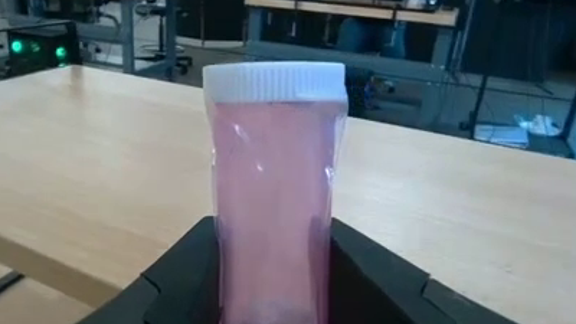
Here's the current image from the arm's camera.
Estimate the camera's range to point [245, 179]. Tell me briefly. Depth: 8.3 centimetres.
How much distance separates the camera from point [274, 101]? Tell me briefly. Maybe 8.0 centimetres.
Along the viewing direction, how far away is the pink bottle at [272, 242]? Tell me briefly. About 8.4 centimetres from the camera.
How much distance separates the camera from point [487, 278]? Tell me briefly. Roughly 14.8 centimetres from the viewpoint.
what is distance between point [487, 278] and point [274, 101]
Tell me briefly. Close to 10.2 centimetres.
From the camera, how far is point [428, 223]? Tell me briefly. I'd say 17.6 centimetres.
